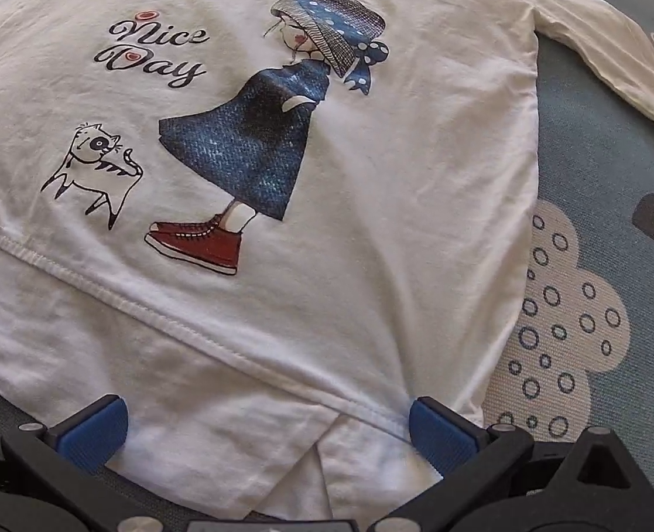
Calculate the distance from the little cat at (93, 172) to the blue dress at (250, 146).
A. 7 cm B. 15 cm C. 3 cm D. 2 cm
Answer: A
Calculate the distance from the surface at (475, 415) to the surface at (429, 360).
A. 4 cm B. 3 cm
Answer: B
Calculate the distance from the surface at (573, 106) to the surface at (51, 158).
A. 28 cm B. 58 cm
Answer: A
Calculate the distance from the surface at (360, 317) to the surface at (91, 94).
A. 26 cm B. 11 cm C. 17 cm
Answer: C
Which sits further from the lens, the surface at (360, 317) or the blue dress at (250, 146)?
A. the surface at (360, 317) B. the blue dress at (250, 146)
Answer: B
